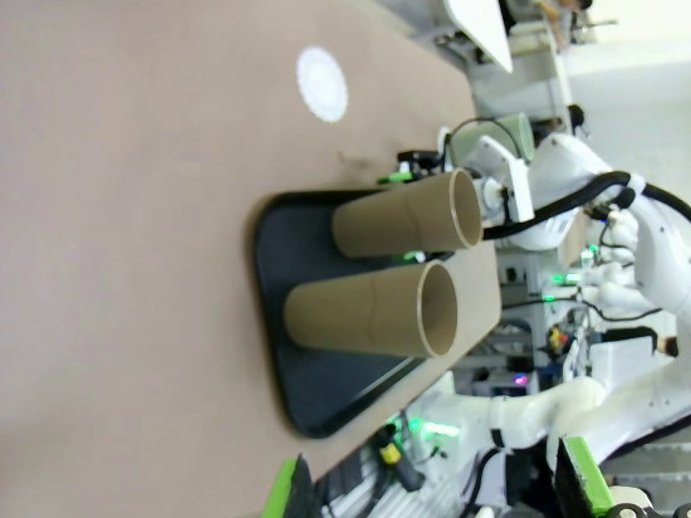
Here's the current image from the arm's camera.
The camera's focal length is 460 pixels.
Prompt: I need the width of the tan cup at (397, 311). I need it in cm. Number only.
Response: 7.0

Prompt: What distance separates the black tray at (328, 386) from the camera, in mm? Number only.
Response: 505

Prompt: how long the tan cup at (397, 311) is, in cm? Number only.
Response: 16.9

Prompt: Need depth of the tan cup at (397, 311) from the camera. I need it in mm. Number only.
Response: 371

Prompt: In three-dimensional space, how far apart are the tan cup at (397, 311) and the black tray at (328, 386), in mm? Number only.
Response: 181

